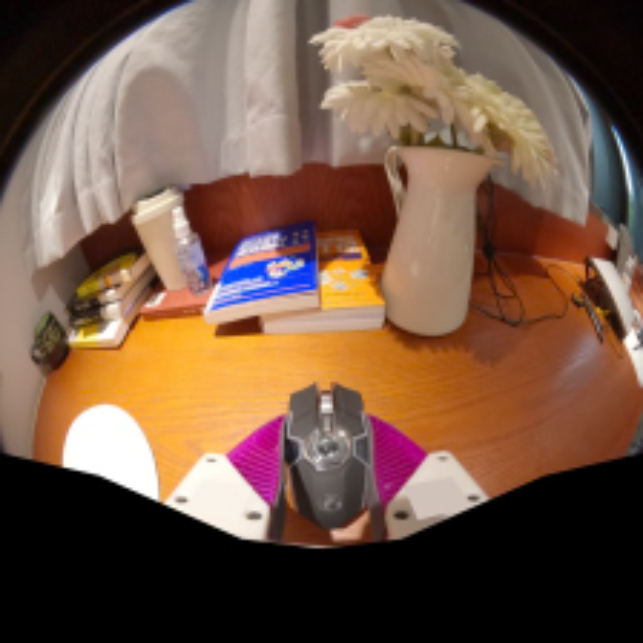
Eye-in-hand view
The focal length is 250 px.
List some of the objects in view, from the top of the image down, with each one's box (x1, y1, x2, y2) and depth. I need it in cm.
white pitcher vase: [382, 146, 497, 336]; 25.1 cm
black cable: [471, 178, 568, 327]; 37.6 cm
white paper cup: [132, 187, 187, 290]; 27.1 cm
clear spray bottle: [172, 207, 212, 296]; 31.9 cm
blue book: [204, 221, 322, 324]; 32.1 cm
yellow book: [261, 230, 385, 333]; 30.0 cm
red book: [141, 261, 224, 322]; 35.0 cm

